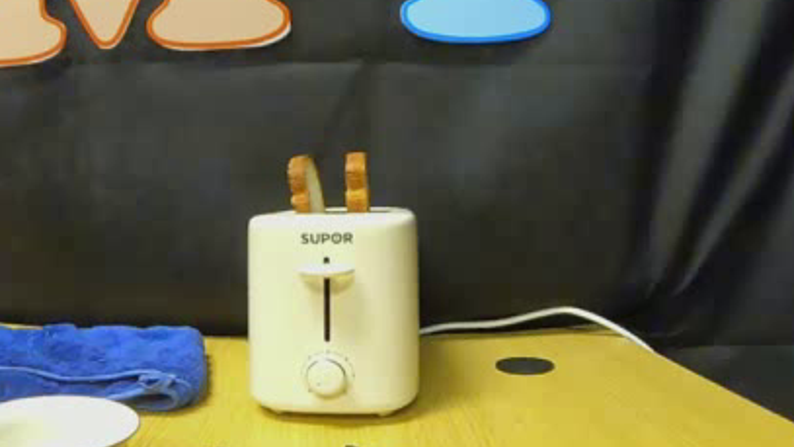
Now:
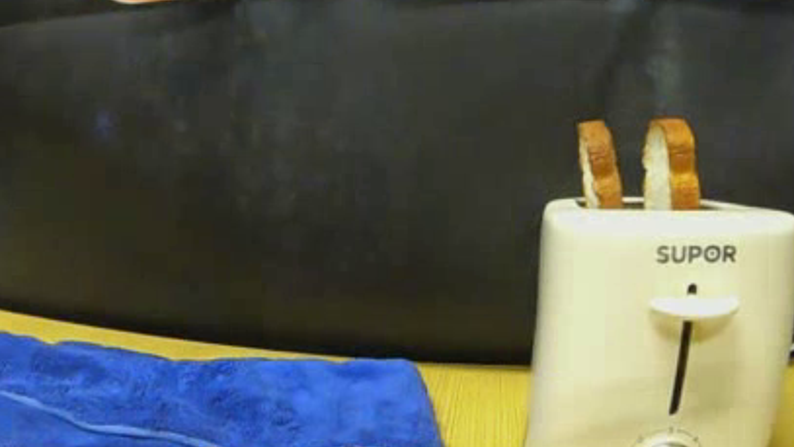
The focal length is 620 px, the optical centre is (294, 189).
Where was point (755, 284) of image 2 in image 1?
[373, 256]
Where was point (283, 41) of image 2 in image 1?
[101, 97]
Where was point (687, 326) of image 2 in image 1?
[326, 283]
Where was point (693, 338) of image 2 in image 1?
[332, 291]
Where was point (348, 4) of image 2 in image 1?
[148, 69]
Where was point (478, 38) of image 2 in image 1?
[238, 93]
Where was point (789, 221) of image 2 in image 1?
[406, 216]
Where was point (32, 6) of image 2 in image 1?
out of view
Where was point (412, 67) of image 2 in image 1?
[190, 115]
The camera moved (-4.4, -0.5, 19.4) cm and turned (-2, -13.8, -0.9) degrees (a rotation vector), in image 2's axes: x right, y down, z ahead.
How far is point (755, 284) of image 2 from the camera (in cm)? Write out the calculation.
Same point in image 1: (373, 256)
Lens distortion: too large to triangulate
Depth ~ 21.1 cm
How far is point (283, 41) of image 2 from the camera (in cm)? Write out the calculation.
Same point in image 1: (101, 97)
Lens distortion: too large to triangulate
Depth ~ 50.6 cm
